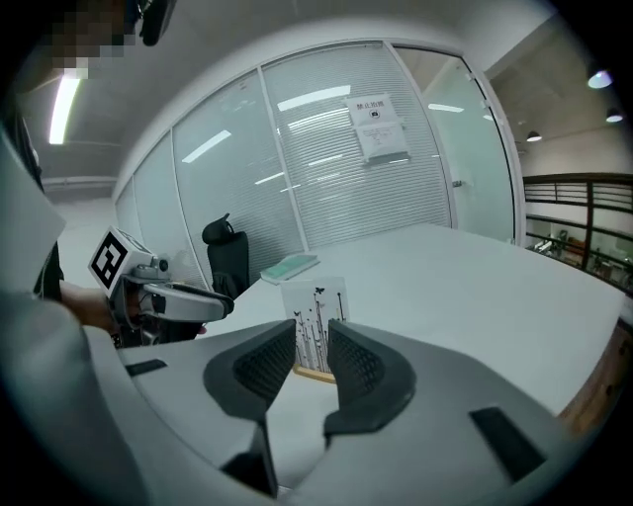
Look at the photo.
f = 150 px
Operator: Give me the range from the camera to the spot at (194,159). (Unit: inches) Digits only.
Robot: 39.6
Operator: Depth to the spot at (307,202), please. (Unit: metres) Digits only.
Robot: 0.988
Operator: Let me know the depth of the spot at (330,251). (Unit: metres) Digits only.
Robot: 0.860
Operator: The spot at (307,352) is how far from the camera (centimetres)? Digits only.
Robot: 19.1
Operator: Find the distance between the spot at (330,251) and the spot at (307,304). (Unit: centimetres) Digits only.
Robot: 68.9
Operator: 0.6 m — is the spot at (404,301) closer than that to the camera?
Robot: Yep
